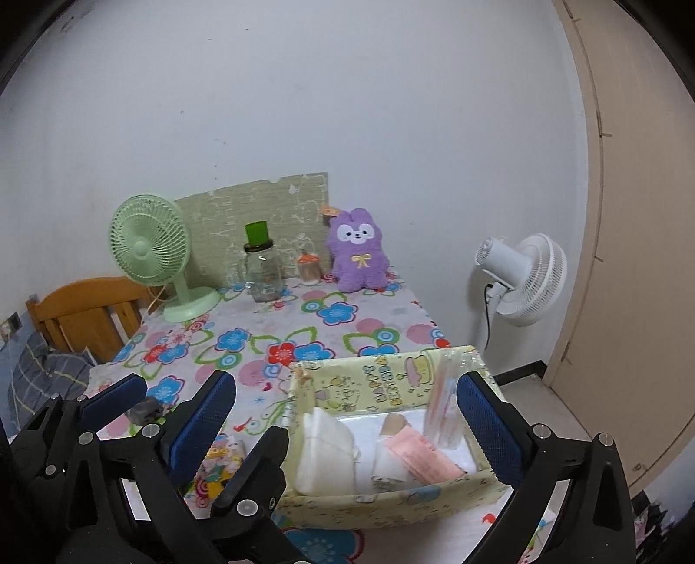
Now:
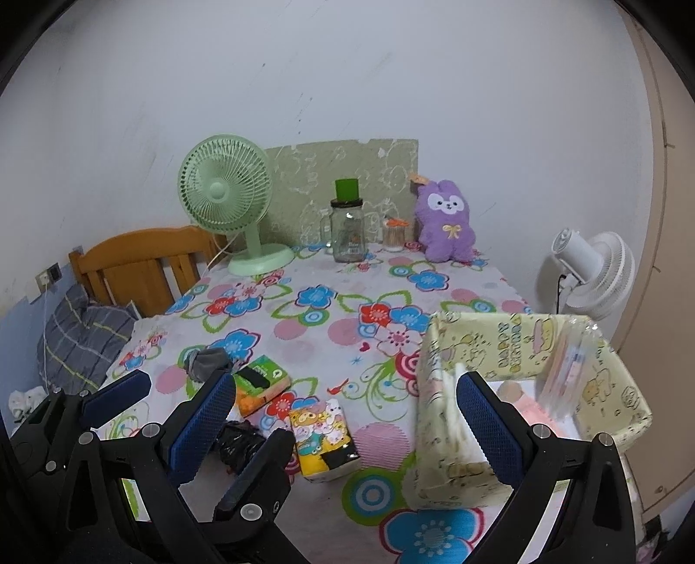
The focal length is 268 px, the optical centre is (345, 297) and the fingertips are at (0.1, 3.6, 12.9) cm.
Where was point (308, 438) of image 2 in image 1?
[212, 469]
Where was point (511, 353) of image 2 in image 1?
[386, 389]
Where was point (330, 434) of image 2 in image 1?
[229, 465]
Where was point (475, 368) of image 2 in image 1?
[352, 405]
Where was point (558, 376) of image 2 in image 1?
[437, 408]
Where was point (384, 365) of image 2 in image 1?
[282, 403]
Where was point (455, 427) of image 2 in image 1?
[310, 463]
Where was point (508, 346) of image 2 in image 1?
[381, 384]
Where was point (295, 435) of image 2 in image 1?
[205, 466]
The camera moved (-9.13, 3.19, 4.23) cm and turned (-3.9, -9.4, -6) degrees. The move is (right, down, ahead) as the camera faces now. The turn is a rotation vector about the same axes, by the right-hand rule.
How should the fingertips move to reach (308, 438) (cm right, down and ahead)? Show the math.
Match in image 1: (212, 469)
Lens distortion: too large to triangulate
Estimated depth ~ 21.3 cm
Right of the camera ~ -3.3 cm
Down from the camera ~ 12.5 cm
From the fingertips = (right, down, depth) - fingertips = (-3.3, 12.5, 21.3) - (0.1, 3.6, 12.9) = (-3.4, 8.9, 8.4) cm
Between the fingers? no
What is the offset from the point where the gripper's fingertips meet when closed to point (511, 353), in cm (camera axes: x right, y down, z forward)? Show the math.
Match in image 1: (386, 389)
Lens distortion: too large to triangulate
Estimated depth ~ 23.6 cm
Right of the camera ~ 17.2 cm
Down from the camera ~ 5.8 cm
From the fingertips = (right, down, depth) - fingertips = (17.2, 5.8, 23.6) - (0.1, 3.6, 12.9) = (17.1, 2.2, 10.7) cm
Between the fingers? no
